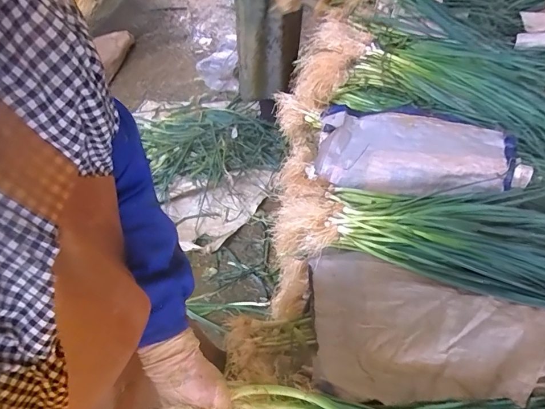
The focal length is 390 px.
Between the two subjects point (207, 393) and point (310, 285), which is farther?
point (310, 285)

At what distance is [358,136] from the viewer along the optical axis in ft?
3.768

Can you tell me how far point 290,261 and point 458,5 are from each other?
184.2 cm

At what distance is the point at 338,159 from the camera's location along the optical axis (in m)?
1.111

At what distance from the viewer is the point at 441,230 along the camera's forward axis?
88.0 cm

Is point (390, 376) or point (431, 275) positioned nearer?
point (390, 376)

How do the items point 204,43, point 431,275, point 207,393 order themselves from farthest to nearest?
point 204,43
point 431,275
point 207,393

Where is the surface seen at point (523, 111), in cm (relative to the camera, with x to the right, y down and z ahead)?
(78.7, -29.3, 122.2)

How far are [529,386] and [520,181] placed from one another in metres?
0.586

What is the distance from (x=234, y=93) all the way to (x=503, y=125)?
142.3 cm

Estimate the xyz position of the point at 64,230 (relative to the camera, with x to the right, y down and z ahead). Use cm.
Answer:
(-14.5, 1.8, 27.1)

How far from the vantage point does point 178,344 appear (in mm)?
440

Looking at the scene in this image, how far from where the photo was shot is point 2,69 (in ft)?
0.709

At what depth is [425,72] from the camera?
1.213 meters

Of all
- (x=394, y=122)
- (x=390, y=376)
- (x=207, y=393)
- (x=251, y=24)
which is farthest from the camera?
(x=251, y=24)

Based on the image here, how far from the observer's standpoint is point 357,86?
126.8 centimetres

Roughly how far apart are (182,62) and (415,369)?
7.616 ft

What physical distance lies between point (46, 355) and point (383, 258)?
773mm

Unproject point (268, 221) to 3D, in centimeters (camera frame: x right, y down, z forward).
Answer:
(-1.7, 7.3, 168.8)

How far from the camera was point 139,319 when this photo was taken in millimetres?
340

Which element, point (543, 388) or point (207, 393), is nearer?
point (207, 393)

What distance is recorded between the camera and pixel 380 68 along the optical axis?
1.220 metres

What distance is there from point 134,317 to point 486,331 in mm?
680
